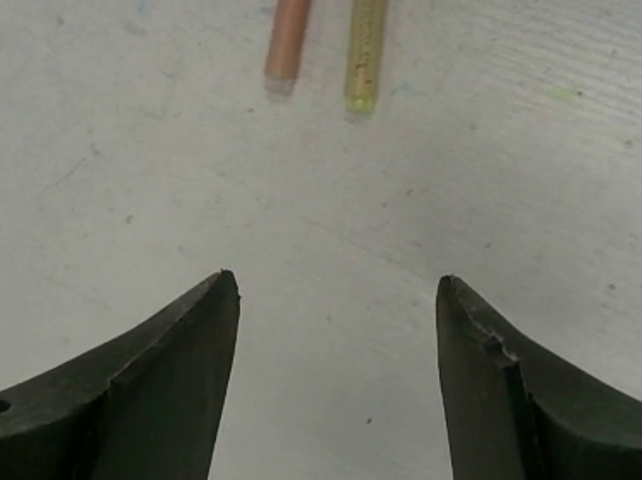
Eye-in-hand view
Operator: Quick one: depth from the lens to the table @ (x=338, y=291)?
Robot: 0.261 m.
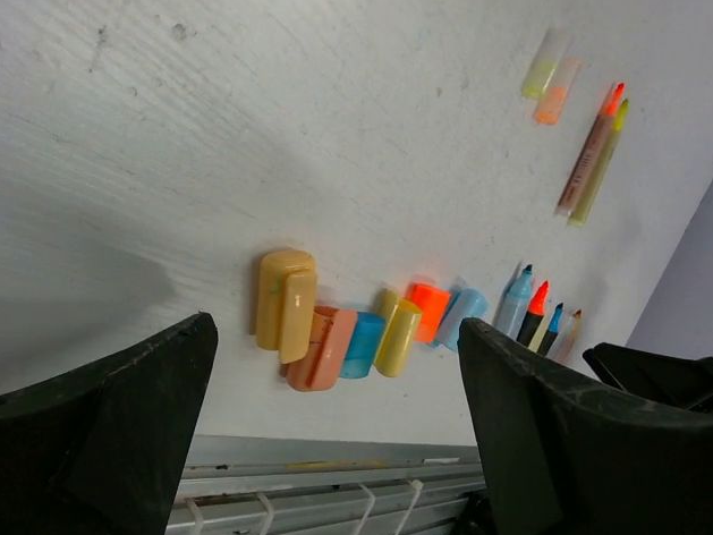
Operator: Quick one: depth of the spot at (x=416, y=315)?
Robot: 0.229 m.
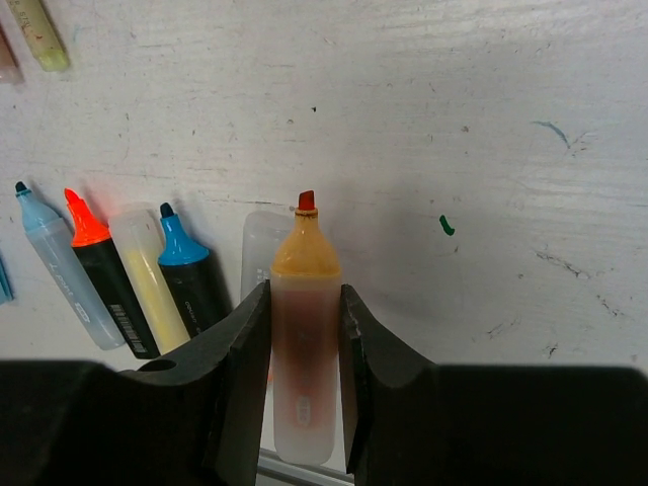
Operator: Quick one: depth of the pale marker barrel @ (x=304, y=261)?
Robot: 0.128 m.
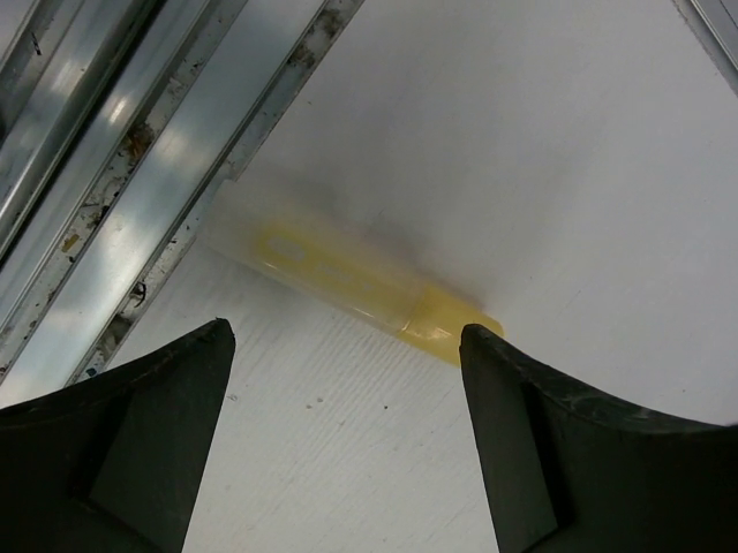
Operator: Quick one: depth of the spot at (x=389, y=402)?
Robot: 0.194 m.
